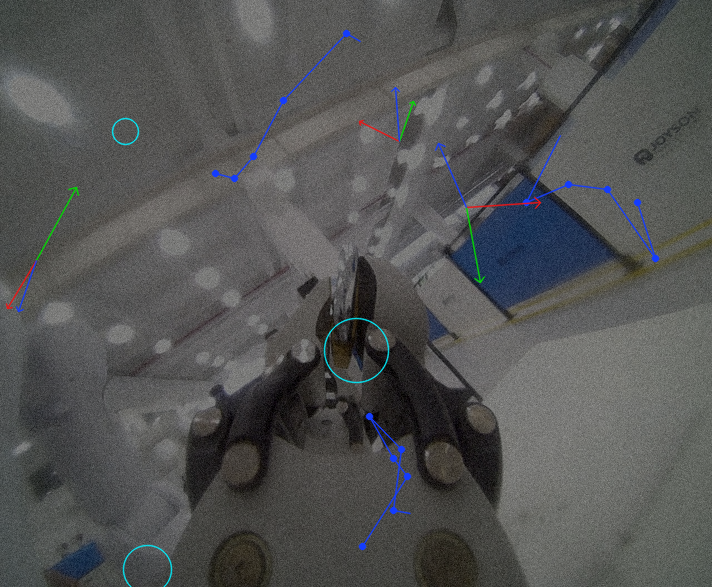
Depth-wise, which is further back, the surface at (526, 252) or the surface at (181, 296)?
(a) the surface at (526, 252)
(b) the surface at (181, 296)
b
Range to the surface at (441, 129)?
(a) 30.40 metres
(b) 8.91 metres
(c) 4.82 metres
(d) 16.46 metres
c
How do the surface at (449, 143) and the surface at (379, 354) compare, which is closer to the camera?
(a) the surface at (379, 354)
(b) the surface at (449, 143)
a
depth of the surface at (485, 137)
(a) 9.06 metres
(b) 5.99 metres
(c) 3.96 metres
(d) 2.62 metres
b
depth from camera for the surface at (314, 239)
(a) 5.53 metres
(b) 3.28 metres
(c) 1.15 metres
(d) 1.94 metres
b
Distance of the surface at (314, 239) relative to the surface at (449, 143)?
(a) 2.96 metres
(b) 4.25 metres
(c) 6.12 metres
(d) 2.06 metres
b
